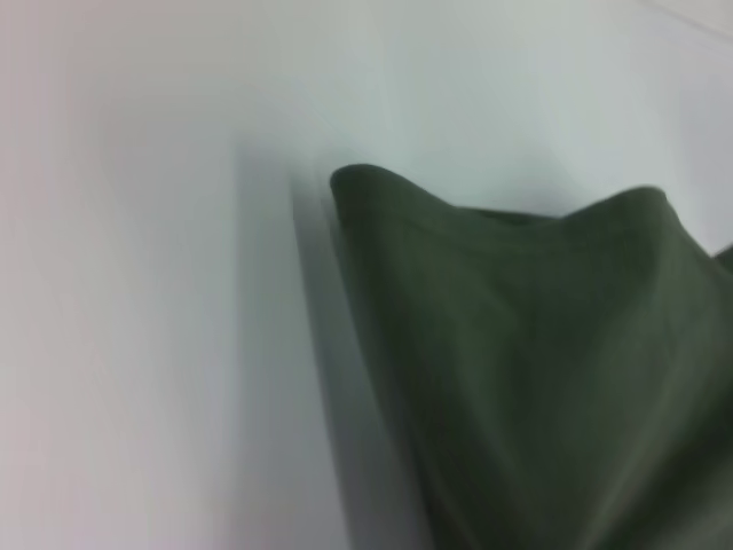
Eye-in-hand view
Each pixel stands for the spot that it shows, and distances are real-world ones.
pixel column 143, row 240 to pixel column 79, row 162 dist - 28 mm
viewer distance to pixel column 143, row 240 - 204 mm
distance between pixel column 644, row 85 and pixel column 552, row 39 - 102 mm
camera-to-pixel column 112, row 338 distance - 189 mm
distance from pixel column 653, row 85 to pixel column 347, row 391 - 371 mm
